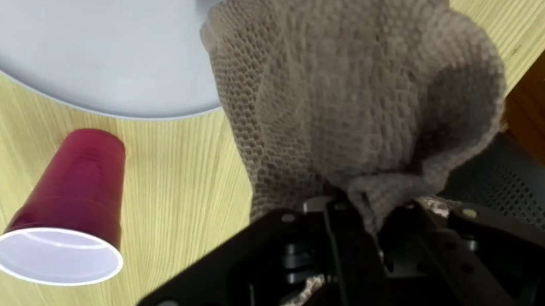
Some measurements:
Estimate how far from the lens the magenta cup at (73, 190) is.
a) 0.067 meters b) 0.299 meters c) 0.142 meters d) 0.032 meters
b) 0.299 meters
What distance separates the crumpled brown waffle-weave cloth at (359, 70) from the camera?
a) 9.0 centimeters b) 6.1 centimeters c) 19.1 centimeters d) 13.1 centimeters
d) 13.1 centimeters
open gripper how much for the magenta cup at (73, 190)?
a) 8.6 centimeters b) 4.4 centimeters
a) 8.6 centimeters
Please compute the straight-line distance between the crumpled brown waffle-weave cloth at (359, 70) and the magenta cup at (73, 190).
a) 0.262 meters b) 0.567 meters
a) 0.262 meters
